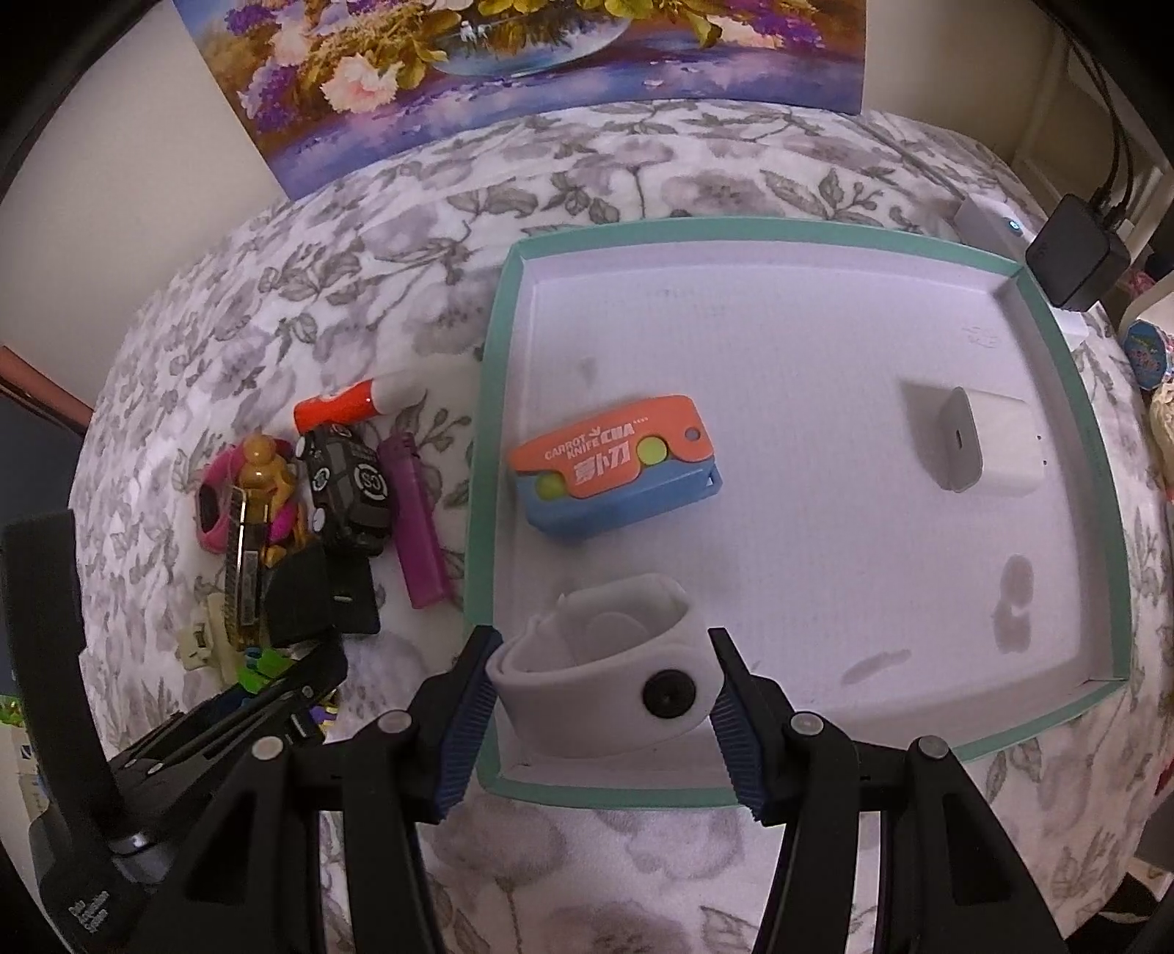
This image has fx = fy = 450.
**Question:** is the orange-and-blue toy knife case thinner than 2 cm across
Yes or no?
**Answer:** No

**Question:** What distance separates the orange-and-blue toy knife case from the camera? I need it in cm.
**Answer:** 15

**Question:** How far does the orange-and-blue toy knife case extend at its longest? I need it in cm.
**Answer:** 7

